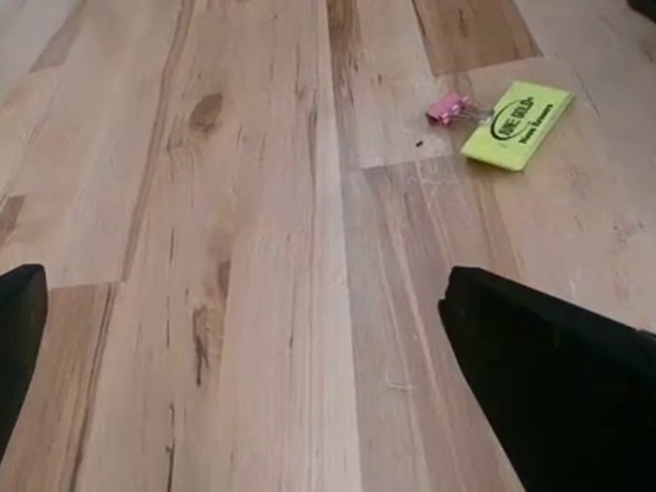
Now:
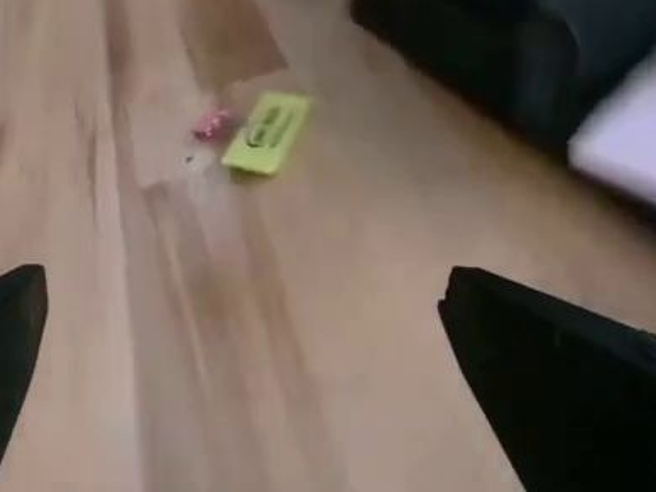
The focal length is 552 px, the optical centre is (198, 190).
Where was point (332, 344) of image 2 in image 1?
hidden
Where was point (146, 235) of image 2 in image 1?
[369, 217]
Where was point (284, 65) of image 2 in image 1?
[538, 52]
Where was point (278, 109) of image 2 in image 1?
[531, 101]
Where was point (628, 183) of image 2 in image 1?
out of view
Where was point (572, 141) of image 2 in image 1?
out of view
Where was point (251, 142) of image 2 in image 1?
[496, 134]
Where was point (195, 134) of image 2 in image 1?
[428, 119]
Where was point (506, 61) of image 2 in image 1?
out of view
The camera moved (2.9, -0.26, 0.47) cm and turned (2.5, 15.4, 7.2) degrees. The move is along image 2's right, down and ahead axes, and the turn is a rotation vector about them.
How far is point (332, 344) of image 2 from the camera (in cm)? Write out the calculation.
Same point in image 1: hidden, so can't triangulate
Estimated depth ≈ 16.7 cm
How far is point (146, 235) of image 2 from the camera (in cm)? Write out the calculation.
Same point in image 1: (369, 217)
Lens distortion: small
With the camera's turn undone = (369, 217) rotated by (-2.5, -15.4, -7.2) degrees = (219, 228)
Shift in x = 219 - 146 = 73 px
Pixels from centre = 219 - 198 = 21 px
Depth = (focal length * move right - pixels from centre * move ahead) / shift = (552 * 2.9 - 21 * 0.47) / 73 = (1600.8 - 9.87) / 73 = 1590.93 / 73 = 21.8 cm
